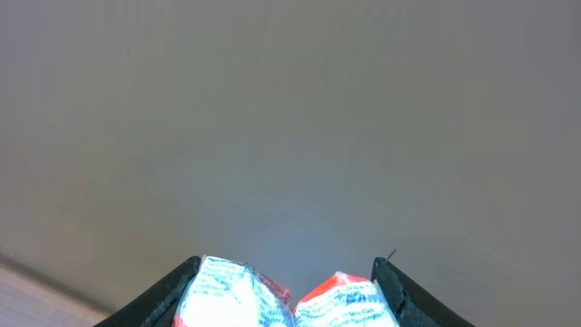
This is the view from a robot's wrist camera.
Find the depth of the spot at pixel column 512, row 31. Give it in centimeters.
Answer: 15 centimeters
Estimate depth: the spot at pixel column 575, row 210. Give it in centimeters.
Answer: 16 centimeters
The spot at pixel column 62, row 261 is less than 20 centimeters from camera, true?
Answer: no
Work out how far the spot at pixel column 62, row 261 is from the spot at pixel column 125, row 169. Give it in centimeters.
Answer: 16 centimeters
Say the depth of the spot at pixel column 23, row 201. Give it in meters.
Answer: 0.27 meters
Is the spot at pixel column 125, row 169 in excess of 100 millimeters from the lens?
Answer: yes
